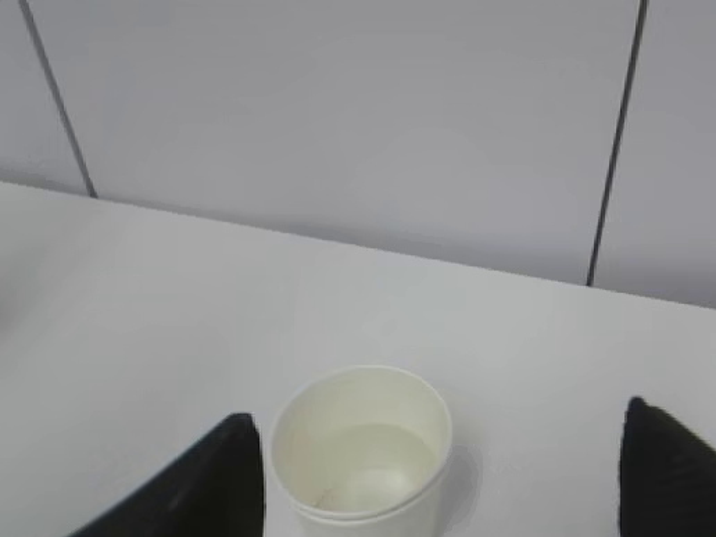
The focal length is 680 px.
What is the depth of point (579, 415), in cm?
38.8
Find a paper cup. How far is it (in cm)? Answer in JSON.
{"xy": [362, 443], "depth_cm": 32.2}
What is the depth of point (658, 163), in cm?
42.6
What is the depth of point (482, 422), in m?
0.386
